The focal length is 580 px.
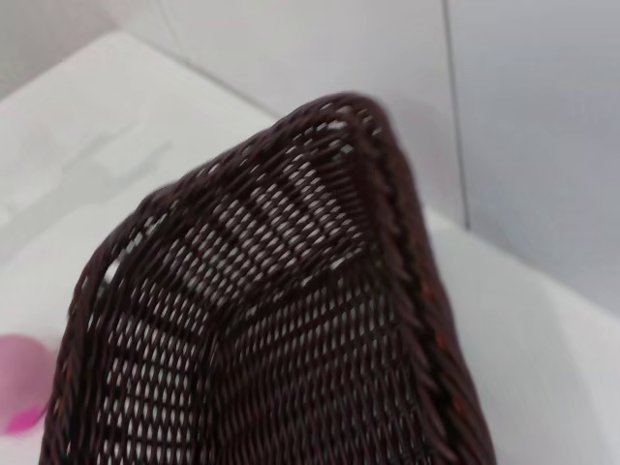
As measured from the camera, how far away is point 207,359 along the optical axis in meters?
0.419

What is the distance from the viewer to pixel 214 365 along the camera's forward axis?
417mm
